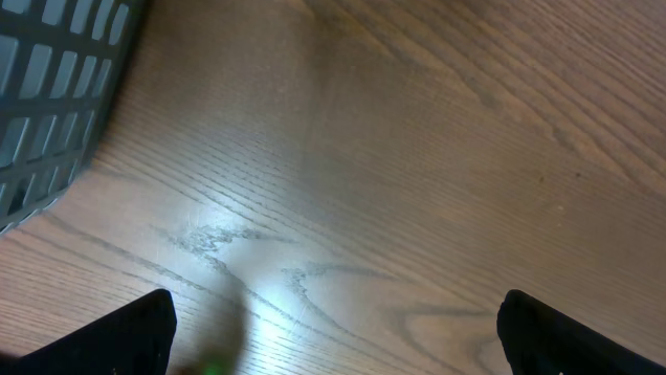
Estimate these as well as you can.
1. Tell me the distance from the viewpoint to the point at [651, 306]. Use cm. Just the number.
37.4
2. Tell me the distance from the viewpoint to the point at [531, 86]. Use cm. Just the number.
30.2
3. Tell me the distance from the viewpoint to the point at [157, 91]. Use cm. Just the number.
27.0
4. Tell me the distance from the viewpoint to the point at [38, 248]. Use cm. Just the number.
28.6
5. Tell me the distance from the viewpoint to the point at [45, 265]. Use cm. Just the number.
29.0
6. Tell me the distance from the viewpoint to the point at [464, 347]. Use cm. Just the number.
35.8
